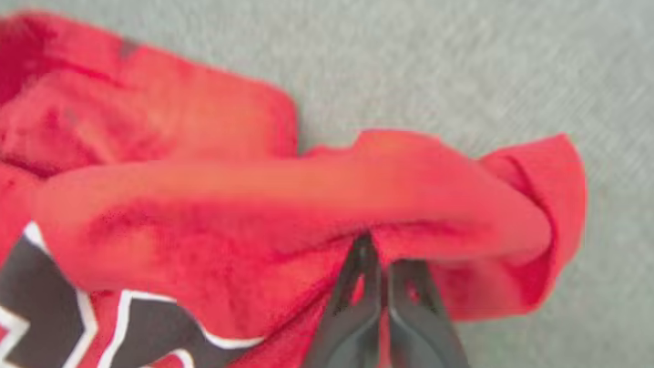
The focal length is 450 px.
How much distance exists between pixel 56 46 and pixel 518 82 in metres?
0.169

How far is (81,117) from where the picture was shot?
16.4cm

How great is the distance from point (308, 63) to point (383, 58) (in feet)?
0.093

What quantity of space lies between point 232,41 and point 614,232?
16.3 cm

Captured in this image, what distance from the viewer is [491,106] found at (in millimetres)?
169

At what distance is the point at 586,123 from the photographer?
16.7cm

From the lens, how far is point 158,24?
17.8 centimetres

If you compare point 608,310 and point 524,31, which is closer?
point 608,310

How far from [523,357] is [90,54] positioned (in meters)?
0.191

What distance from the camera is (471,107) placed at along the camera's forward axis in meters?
0.169

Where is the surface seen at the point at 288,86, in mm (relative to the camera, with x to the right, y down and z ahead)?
(-14, -36, 172)

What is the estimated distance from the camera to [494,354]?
0.153 meters

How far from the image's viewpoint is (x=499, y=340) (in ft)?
0.504

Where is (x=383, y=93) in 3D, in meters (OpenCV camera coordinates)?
(0.022, -0.034, 0.170)

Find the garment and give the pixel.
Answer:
(308, 218)

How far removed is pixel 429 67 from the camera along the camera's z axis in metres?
0.172
